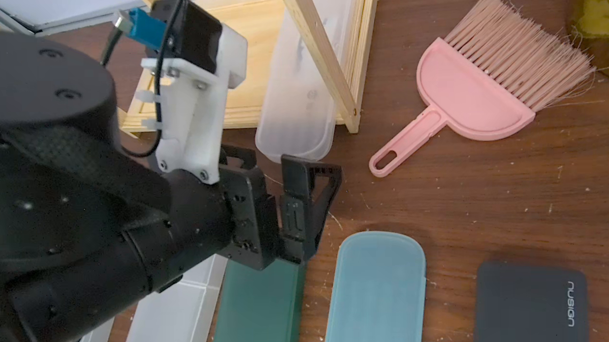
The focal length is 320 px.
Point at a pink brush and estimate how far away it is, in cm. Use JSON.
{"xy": [499, 70], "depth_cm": 30.5}
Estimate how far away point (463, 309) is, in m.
0.26
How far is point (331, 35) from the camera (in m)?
0.33
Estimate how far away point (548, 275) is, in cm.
22.6
